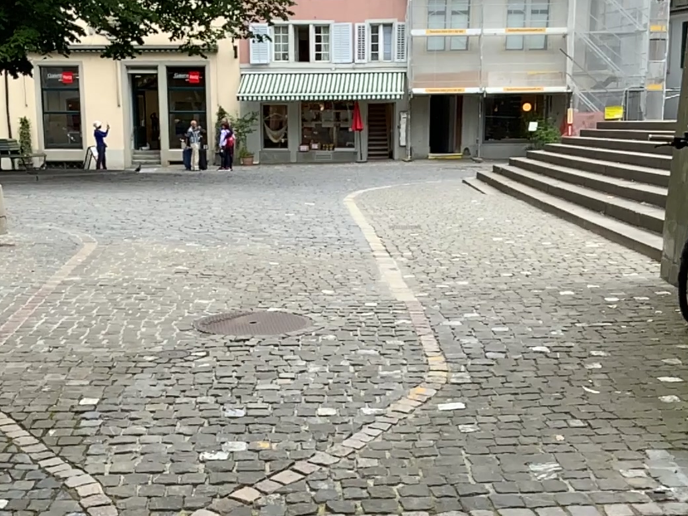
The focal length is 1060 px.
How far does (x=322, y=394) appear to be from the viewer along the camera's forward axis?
4.73 meters

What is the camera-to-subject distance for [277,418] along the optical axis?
4.38 m

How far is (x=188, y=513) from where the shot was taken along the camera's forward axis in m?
3.43

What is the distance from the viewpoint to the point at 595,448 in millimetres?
3992

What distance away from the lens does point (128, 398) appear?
15.1 ft

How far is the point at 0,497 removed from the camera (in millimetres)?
3505
